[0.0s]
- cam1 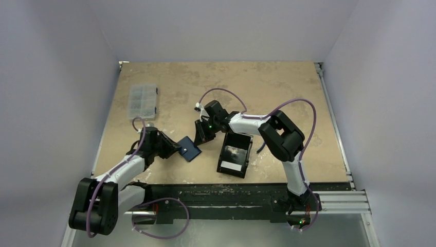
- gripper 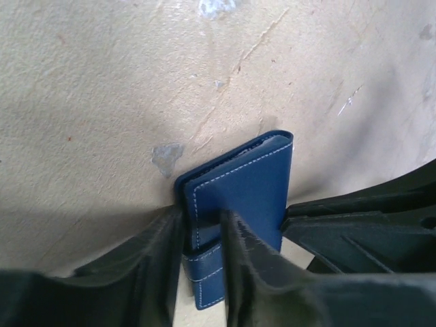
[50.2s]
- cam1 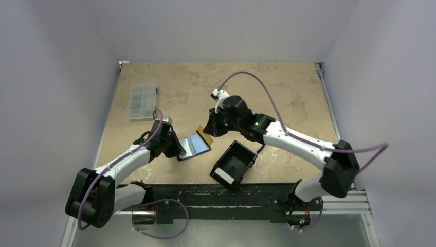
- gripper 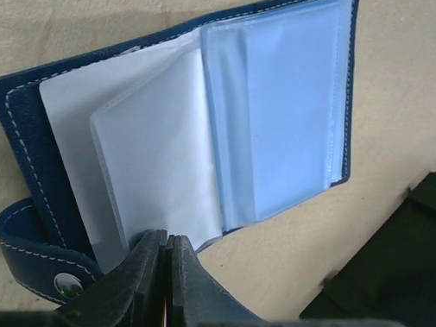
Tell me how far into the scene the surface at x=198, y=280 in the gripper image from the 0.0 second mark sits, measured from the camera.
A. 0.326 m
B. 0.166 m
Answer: B. 0.166 m
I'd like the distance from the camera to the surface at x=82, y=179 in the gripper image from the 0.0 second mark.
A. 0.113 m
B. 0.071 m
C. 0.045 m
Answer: A. 0.113 m
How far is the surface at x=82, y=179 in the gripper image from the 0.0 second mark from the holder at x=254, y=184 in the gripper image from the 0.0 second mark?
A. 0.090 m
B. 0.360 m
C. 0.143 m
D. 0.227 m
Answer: A. 0.090 m
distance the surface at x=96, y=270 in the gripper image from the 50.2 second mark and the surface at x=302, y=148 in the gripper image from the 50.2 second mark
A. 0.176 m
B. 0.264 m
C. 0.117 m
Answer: C. 0.117 m
